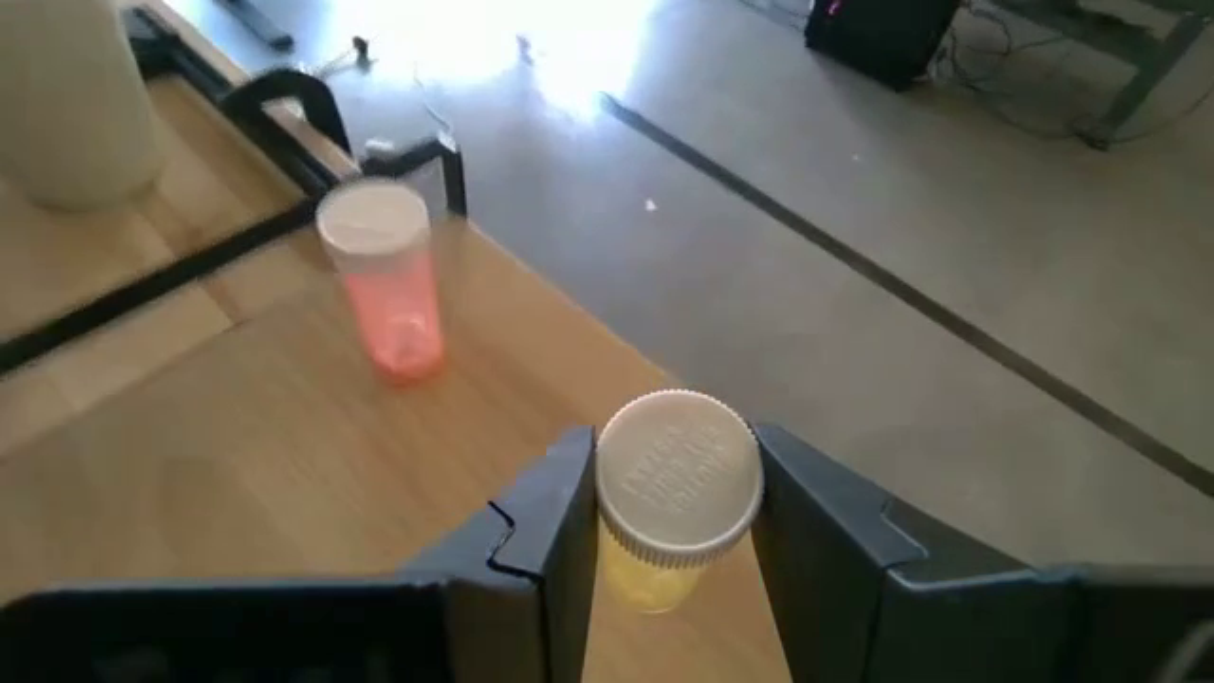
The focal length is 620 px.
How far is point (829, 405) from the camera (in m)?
1.415
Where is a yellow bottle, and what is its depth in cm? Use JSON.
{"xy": [680, 465], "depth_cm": 9.2}
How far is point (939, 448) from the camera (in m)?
1.379
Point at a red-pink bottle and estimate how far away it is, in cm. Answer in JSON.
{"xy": [372, 221], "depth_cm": 15.3}
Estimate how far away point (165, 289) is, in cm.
17.0
